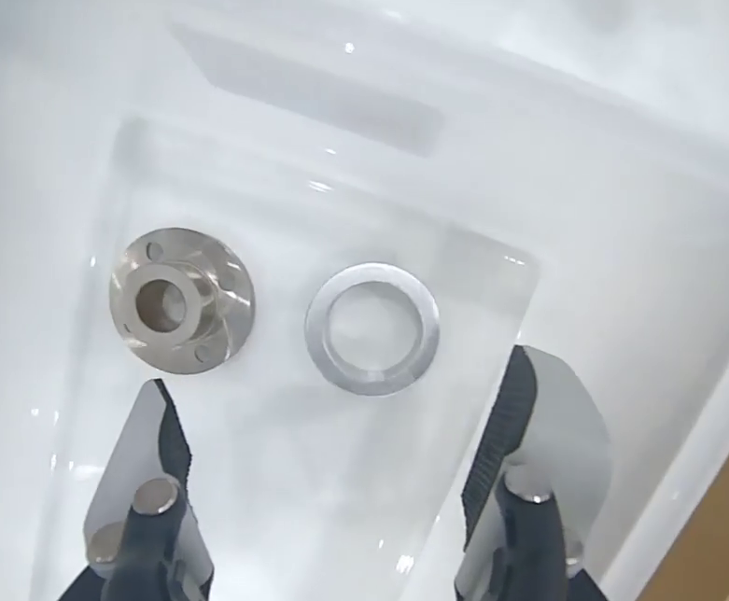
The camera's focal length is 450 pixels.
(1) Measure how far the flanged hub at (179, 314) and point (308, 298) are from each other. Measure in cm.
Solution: Somewhere around 4.9 cm.
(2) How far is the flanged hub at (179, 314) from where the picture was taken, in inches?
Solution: Estimated at 6.6 in.
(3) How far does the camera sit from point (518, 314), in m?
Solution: Looks like 0.176 m.
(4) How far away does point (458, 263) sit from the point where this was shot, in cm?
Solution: Looks like 17.5 cm.
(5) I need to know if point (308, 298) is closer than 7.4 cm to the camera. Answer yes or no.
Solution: no
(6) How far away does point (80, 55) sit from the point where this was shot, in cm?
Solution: I'd estimate 17.3 cm.
